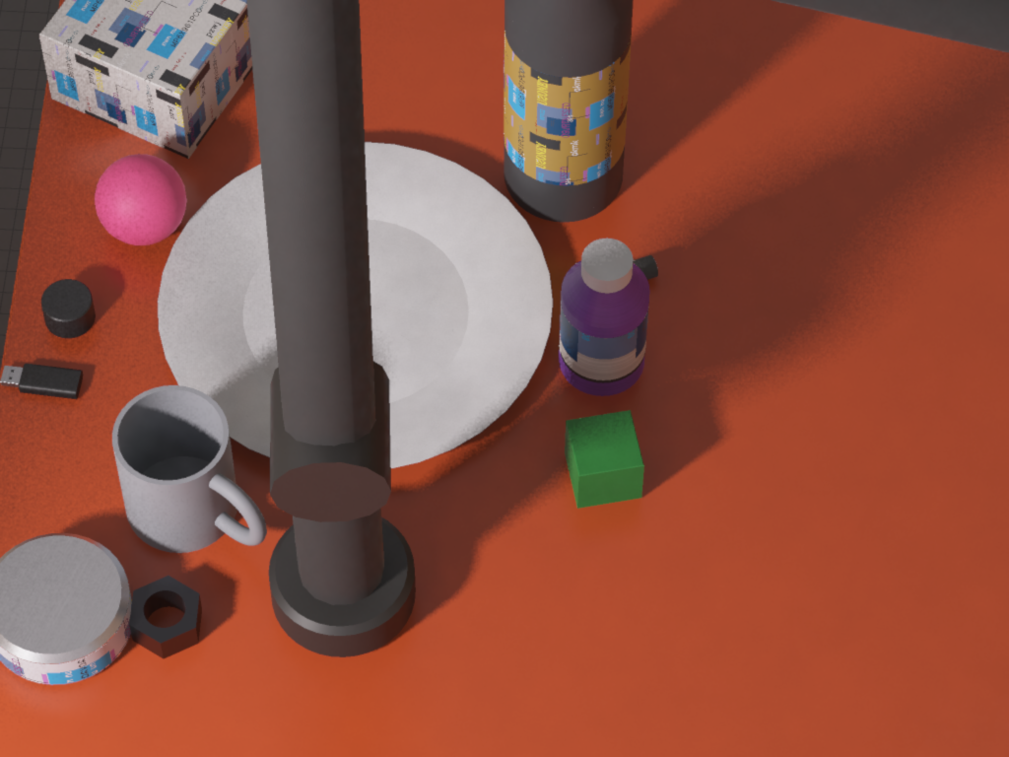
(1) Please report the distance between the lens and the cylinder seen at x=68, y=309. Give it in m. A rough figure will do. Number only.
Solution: 2.0
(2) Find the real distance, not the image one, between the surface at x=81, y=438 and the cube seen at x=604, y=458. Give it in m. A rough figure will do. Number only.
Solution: 0.3
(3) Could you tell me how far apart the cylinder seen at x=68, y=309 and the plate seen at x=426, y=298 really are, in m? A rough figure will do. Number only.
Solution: 0.2
